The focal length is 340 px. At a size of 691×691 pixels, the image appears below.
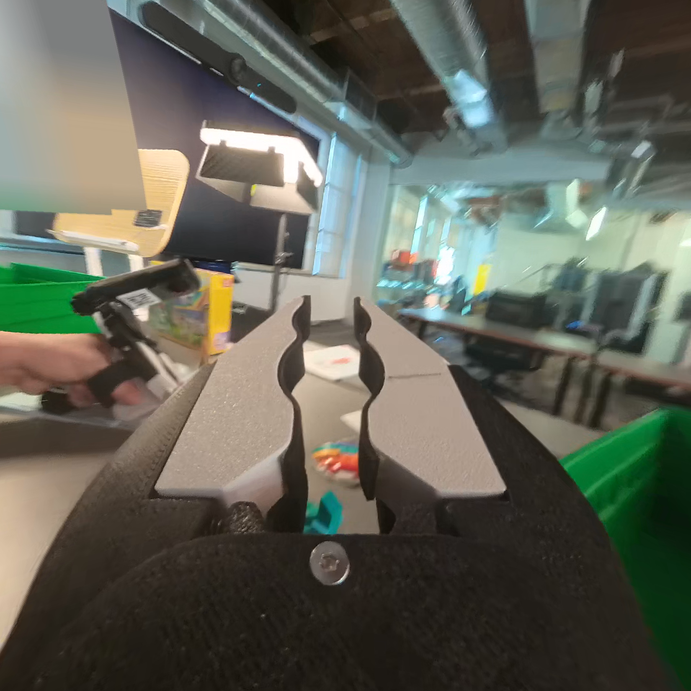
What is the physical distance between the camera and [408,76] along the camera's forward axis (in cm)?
365.5

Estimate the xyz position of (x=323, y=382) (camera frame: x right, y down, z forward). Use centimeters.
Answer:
(-3.9, 5.9, 54.6)

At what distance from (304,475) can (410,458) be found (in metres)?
0.249

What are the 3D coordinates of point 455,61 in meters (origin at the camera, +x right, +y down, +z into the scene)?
(0.883, -2.321, 2.677)

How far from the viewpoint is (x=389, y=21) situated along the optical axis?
9.747 feet

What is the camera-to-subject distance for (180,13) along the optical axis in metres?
2.470

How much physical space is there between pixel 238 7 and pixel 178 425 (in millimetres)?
3599

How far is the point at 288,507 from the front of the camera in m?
0.255

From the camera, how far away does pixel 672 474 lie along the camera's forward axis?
0.321 metres

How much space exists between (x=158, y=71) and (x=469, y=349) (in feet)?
8.746

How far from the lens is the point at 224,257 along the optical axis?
6.617 ft

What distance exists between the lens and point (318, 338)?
14.596 feet

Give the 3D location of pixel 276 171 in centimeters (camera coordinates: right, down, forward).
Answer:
(-13.9, -34.1, 63.7)

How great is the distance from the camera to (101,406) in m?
0.346

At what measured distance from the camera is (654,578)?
0.262 m

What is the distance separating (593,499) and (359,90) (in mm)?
4460

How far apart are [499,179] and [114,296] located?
17.239 feet

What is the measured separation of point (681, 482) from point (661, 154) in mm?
5451
